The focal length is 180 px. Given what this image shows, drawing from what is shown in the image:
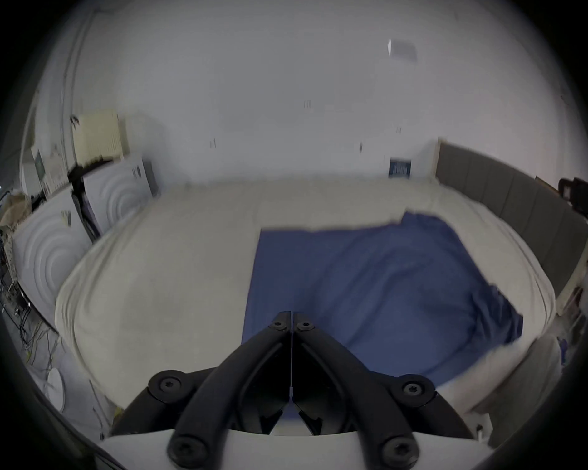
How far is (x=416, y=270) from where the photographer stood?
1.148 feet

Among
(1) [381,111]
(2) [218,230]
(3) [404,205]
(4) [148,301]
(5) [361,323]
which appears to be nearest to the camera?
(5) [361,323]

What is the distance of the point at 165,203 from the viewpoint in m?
0.77

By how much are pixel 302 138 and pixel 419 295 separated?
1.04 meters

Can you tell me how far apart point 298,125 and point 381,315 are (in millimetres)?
1077

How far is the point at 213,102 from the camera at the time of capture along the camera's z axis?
0.87 metres

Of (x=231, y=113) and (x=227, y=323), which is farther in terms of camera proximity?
(x=231, y=113)

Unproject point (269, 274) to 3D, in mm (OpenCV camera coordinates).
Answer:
(-52, 85, 368)

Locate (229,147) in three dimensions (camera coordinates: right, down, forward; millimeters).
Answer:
(-427, -582, 1045)

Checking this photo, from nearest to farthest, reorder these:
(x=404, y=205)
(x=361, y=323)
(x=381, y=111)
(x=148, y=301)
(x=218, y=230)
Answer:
(x=361, y=323)
(x=148, y=301)
(x=218, y=230)
(x=404, y=205)
(x=381, y=111)

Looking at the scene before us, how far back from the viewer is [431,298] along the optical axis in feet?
0.93

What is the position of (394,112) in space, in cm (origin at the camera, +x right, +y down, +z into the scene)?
(65.2, -79.7, 85.0)

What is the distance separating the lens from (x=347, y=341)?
9.54 inches

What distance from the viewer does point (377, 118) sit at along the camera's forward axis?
0.90 metres

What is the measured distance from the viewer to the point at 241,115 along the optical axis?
0.93 metres

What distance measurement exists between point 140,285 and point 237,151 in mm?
1000

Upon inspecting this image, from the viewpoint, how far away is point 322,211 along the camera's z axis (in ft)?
1.96

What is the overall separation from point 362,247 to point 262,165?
0.92 metres

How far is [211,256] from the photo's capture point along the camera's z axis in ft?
1.39

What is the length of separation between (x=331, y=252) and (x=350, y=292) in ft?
0.40

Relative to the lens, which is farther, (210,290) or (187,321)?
(210,290)

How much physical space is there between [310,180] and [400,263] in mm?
673

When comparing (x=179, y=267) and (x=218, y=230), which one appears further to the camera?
(x=218, y=230)
